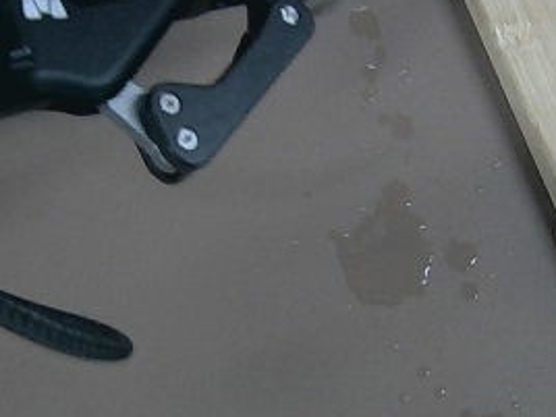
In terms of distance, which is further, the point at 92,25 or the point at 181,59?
the point at 181,59

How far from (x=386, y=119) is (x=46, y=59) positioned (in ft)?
0.772

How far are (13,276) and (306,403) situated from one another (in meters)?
0.142

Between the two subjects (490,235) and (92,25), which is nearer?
(92,25)

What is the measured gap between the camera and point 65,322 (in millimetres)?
241

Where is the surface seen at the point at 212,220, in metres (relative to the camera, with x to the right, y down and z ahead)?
(-0.029, 0.006, 0.438)

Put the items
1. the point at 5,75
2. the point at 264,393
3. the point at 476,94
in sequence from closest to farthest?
the point at 5,75
the point at 264,393
the point at 476,94

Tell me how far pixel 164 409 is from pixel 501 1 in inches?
9.33

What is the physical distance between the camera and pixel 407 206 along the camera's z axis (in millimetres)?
435

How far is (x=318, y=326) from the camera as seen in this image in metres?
0.423

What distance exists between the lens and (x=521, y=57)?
1.416 feet

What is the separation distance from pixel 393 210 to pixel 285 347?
0.079m

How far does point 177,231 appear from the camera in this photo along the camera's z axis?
43.7cm

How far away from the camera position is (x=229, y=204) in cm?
43.9

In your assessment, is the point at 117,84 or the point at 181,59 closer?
the point at 117,84

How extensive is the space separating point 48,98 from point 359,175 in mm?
219

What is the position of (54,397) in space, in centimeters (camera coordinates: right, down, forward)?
(-9.7, 8.3, 42.1)

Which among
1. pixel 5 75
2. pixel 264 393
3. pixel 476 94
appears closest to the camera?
pixel 5 75

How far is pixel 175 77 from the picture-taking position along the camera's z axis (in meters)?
0.455

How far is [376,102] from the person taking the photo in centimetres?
44.8

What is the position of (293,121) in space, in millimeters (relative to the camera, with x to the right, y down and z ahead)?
(7, -40, 447)

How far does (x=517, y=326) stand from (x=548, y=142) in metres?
0.083

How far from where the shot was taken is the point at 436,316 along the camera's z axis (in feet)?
1.383
